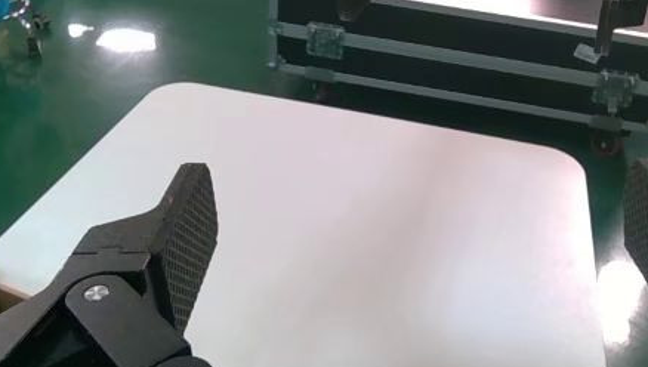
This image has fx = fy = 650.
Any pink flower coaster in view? no
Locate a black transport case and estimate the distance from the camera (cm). (490, 37), 171.8 cm
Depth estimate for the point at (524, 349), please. Estimated at 54.3 cm.
